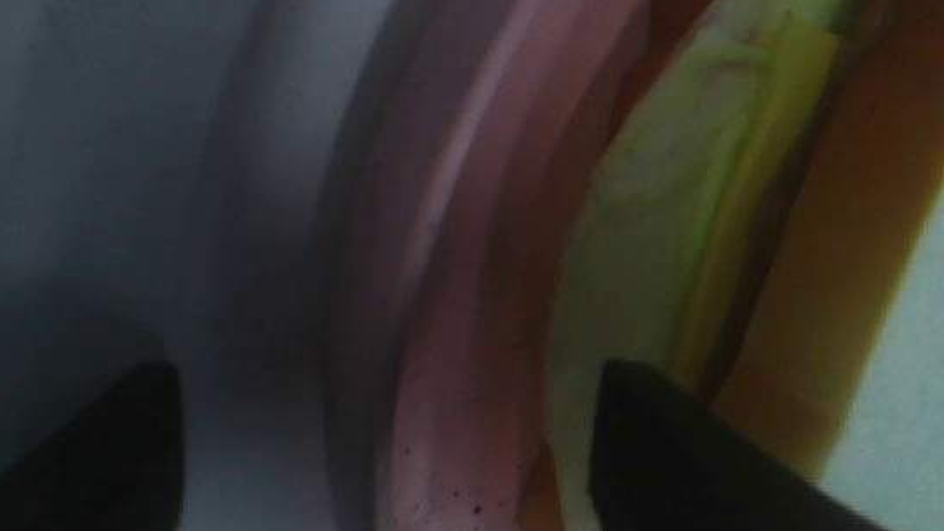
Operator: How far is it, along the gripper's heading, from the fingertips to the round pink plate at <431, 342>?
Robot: It's 2.8 cm.
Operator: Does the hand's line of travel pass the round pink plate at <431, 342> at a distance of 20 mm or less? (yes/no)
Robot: Yes
